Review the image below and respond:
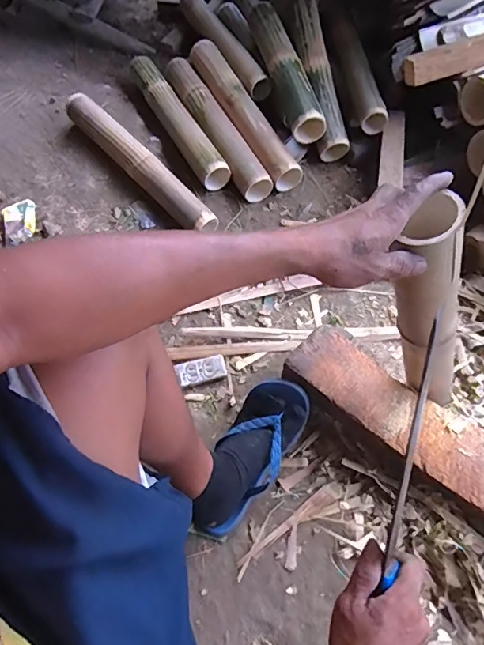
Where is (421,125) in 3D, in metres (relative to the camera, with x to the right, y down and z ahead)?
(0.432, -0.476, 1.105)

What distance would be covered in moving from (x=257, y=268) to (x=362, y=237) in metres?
0.092

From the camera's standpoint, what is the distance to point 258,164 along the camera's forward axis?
3.414 ft

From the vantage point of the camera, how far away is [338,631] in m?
0.397

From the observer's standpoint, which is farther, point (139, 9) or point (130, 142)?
point (139, 9)

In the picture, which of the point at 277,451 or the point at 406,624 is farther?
the point at 277,451

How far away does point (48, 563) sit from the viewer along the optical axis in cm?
33.7

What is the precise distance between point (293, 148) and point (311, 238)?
0.885m

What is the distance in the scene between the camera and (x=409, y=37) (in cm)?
108.7

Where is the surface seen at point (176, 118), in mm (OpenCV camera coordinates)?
(-161, -505, 1131)

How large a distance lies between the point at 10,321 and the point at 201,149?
88.3 cm

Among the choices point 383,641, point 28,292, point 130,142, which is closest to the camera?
point 28,292

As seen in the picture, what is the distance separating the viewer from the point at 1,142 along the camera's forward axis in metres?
1.140

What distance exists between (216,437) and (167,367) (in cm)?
36.0

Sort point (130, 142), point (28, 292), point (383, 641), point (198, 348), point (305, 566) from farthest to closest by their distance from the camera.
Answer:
point (130, 142), point (198, 348), point (305, 566), point (383, 641), point (28, 292)

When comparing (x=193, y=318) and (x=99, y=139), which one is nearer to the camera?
(x=193, y=318)

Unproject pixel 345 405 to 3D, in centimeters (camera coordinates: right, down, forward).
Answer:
(15.9, 12.6, 69.8)

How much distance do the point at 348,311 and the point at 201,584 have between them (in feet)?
1.801

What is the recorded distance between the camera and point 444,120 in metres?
1.069

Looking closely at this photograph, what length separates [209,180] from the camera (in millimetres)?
1055

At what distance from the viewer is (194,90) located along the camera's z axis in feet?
3.833

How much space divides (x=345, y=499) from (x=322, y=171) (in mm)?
784

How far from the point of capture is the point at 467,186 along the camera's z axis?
1116 mm
